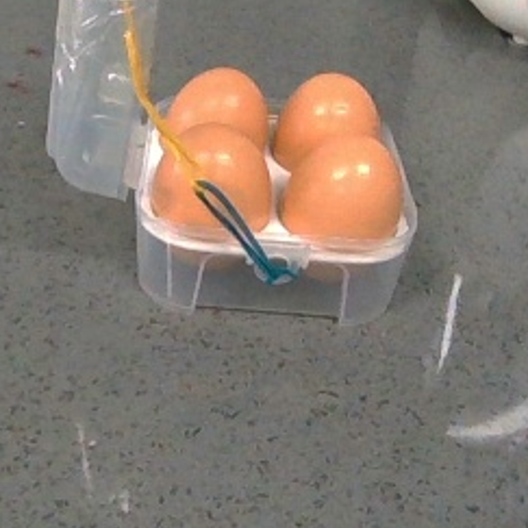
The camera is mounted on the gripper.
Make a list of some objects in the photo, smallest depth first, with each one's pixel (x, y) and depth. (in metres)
1. brown egg: [350, 187], 0.295 m
2. brown egg: [224, 155], 0.296 m
3. brown egg: [322, 107], 0.333 m
4. brown egg: [229, 96], 0.333 m

